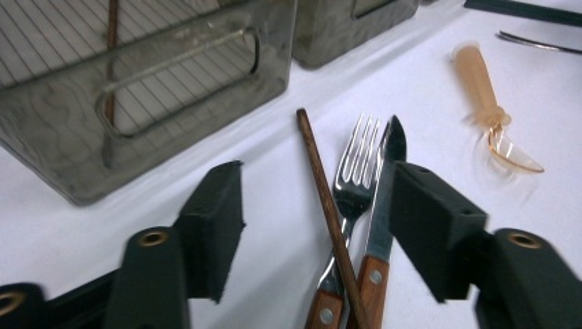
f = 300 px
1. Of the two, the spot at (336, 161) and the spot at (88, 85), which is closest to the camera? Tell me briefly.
Pretty sure it's the spot at (88, 85).
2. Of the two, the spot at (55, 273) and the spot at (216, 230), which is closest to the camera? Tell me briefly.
Pretty sure it's the spot at (216, 230).
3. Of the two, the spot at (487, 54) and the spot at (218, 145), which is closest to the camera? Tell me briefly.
Pretty sure it's the spot at (218, 145).
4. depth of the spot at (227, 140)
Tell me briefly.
Approximately 18.7 cm.
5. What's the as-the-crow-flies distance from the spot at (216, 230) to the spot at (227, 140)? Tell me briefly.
Roughly 12.3 cm.
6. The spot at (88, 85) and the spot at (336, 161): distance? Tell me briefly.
It comes to 13.2 cm.
